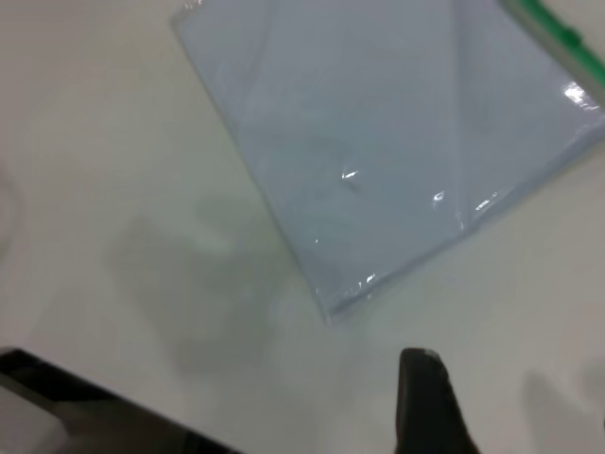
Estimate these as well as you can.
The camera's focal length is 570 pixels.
### Let me know the depth of the bag at (378, 142).
(A) 60 in
(B) 16 in
(C) 31 in
B

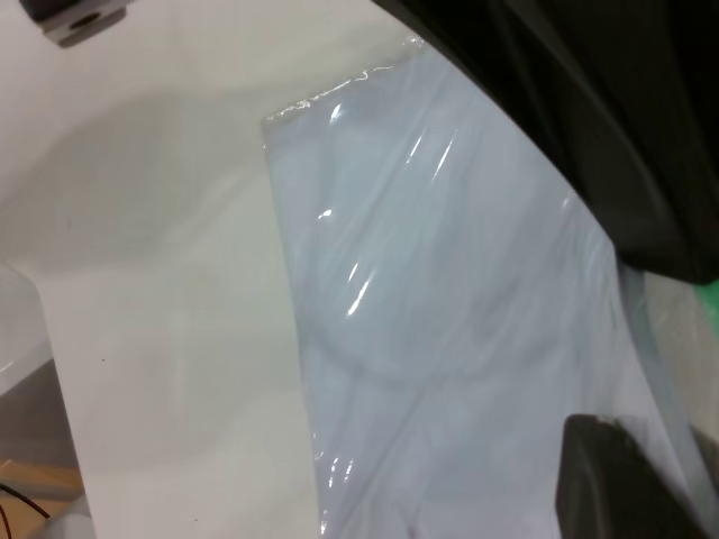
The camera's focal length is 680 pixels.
### Let me know the depth of the spot at pixel (247, 481).
(A) 26 in
(B) 13 in
(C) 6 in
B

